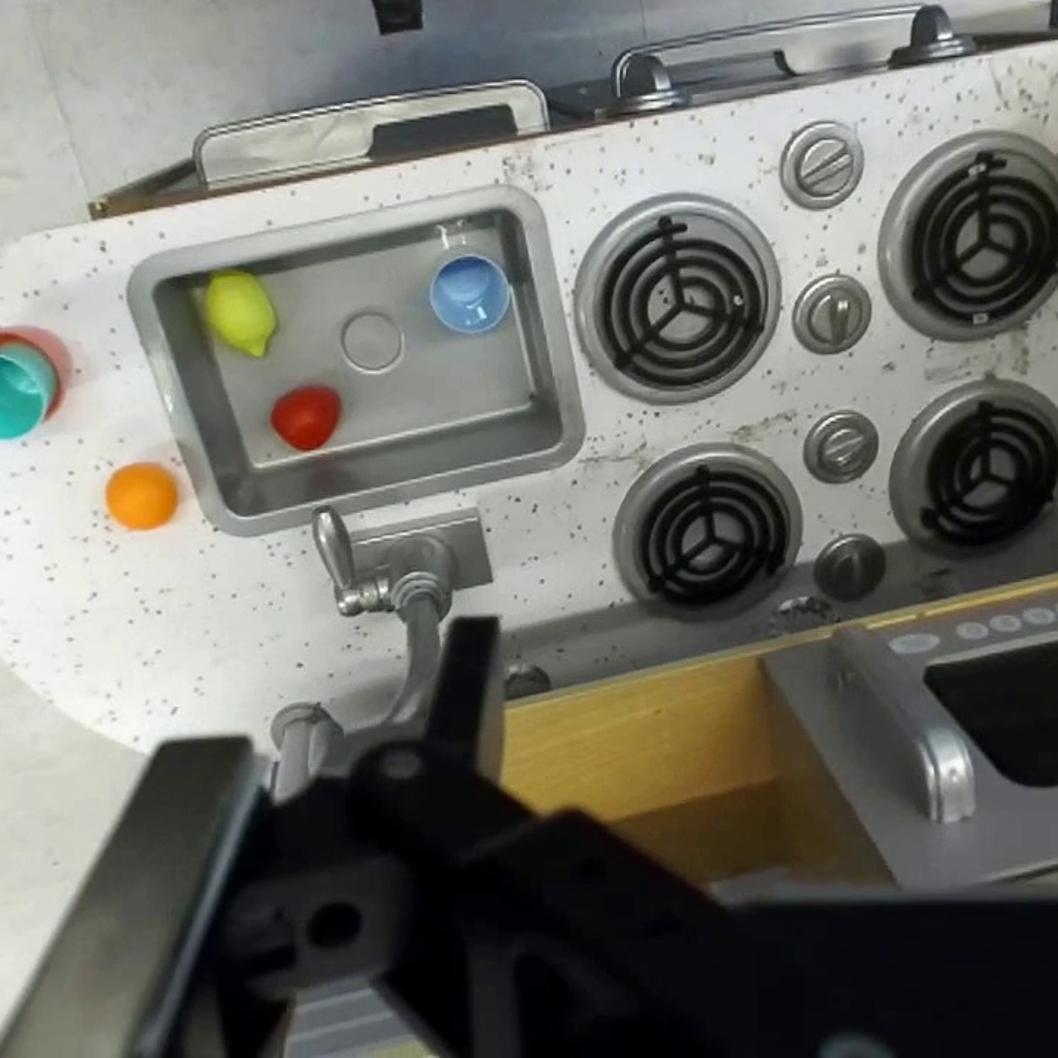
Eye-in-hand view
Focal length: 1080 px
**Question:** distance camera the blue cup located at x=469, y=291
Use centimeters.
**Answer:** 67.1 cm

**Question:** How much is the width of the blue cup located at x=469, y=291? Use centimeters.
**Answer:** 5.1 cm

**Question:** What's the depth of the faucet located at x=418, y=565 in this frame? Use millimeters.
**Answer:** 674 mm

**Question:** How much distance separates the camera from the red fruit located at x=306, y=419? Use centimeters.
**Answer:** 71.1 cm

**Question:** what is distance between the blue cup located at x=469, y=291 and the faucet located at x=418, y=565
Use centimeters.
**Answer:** 17.3 cm

